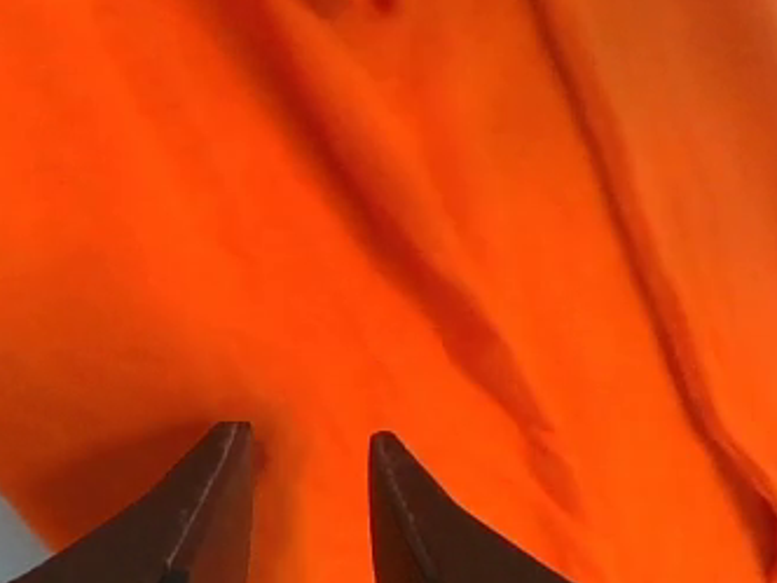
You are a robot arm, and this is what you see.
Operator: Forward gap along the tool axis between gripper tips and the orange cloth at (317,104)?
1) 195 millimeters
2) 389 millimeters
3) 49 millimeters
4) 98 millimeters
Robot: 3) 49 millimeters
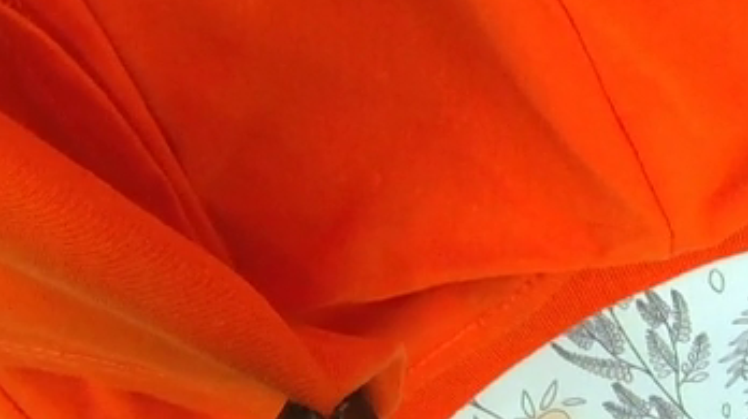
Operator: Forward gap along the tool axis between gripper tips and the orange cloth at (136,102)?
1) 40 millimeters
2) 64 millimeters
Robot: 2) 64 millimeters
